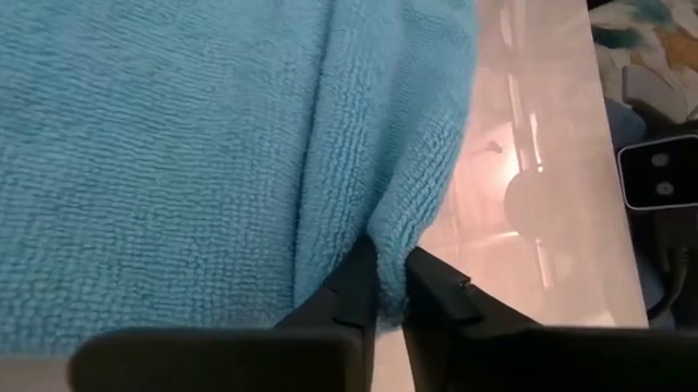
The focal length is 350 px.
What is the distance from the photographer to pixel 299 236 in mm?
118

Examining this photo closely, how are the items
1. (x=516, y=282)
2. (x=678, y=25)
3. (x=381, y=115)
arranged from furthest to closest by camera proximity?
(x=678, y=25), (x=516, y=282), (x=381, y=115)

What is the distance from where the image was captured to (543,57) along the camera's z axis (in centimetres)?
22.0

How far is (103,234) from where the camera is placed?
96mm

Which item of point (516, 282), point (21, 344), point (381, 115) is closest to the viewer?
point (21, 344)

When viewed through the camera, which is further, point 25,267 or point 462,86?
point 462,86

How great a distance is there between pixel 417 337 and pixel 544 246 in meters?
0.146

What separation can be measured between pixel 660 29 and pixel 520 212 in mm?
1484

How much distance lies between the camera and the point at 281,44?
13.1 centimetres

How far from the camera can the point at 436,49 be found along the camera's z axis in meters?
0.144

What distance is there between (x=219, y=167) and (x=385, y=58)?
0.075 meters

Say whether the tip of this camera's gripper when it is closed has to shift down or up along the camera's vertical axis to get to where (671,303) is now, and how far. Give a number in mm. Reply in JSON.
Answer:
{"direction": "down", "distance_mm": 49}

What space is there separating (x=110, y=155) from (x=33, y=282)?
1.46 inches

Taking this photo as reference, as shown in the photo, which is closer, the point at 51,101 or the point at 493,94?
the point at 51,101

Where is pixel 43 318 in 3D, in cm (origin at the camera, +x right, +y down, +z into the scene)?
(-7.6, 2.9, 8.6)

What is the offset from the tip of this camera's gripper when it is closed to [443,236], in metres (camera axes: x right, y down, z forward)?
(0.031, -0.002, 0.049)

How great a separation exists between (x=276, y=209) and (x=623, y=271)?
23.3cm

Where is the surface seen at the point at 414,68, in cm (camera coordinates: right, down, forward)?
(2.5, -5.3, 14.1)

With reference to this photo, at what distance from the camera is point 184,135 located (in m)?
0.111

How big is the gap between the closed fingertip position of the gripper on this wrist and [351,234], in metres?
0.013

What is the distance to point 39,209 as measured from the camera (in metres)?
0.090

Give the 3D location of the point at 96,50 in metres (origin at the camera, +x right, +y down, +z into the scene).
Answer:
(-0.075, -0.044, 0.103)

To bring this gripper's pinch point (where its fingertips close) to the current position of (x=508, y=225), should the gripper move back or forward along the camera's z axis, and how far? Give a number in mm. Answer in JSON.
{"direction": "forward", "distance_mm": 74}

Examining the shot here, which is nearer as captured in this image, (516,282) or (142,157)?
(142,157)

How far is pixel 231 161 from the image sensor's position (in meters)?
0.115

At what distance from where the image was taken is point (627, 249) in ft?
0.760

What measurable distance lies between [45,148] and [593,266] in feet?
0.866
